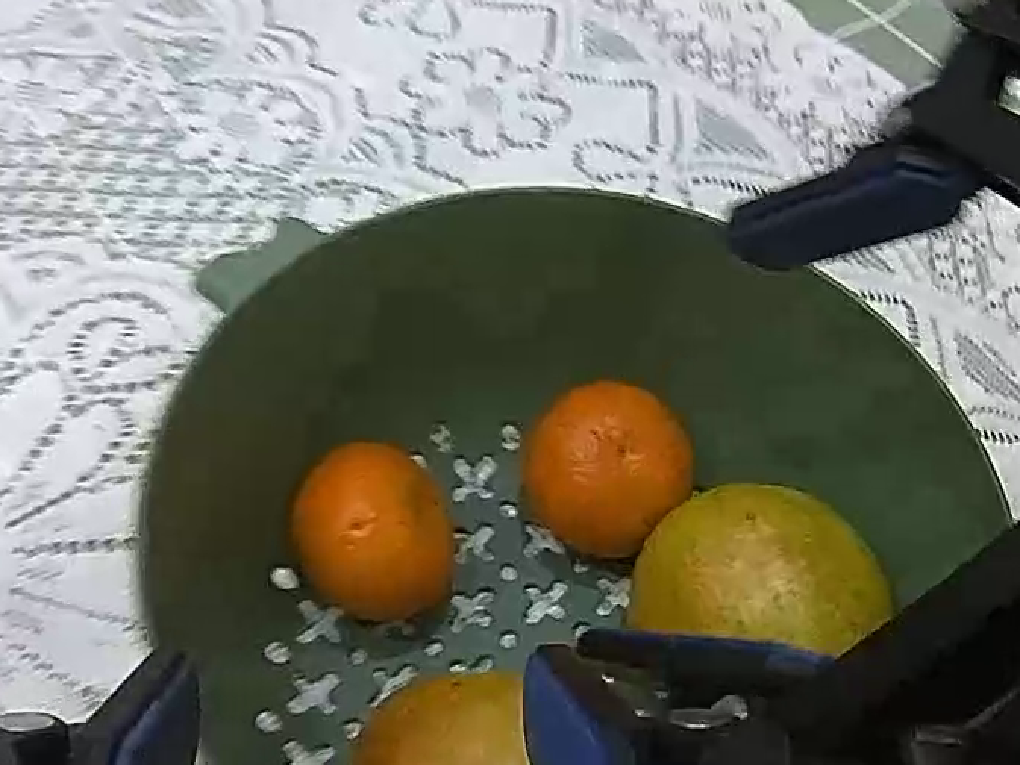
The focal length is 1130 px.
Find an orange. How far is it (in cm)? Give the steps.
Position in the image: (373, 538)
Opposite edges: (342, 445), (400, 619)
Size in the image = √((400 - 342)² + (619 - 445)²) = 183 px
True size ≈ 4.6 cm
Depth = focal length × true size / size in the image = 1130 × 4.6 / 183 = 28.4 cm
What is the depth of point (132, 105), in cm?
42.9
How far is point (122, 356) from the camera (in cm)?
35.3
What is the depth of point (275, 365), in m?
0.271
